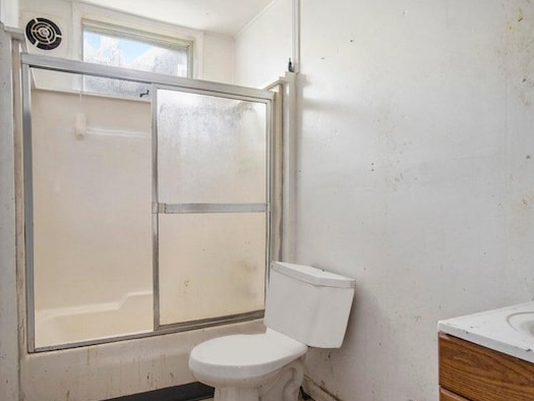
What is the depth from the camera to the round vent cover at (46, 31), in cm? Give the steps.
Edge pixels: (25, 34), (62, 34)
True size across the line of sight ≈ 26.6 cm
Size in pixels = 62 − 25 = 37 px
Focal length ≈ 330 px
Depth = focal length × true size / size in pixels = 330 × 26.6 / 37 = 237.2 cm
